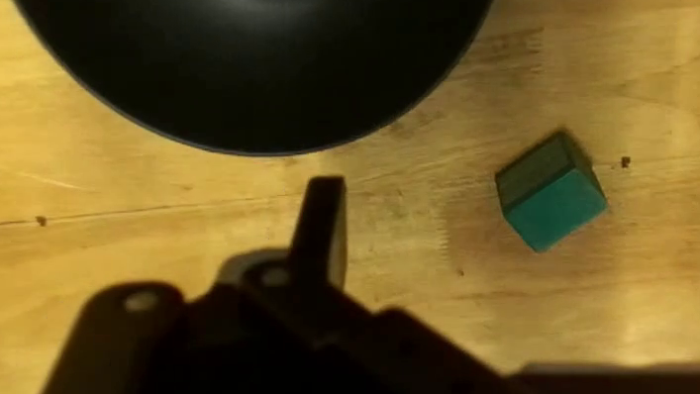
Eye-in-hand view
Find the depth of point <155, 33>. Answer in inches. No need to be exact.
~12 inches
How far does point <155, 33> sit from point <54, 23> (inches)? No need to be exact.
~2 inches
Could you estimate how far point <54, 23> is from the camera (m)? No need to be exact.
~0.28 meters
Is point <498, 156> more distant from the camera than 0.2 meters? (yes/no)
yes
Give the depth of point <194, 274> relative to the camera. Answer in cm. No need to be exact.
~41 centimeters
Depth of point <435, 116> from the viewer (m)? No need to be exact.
~0.36 meters
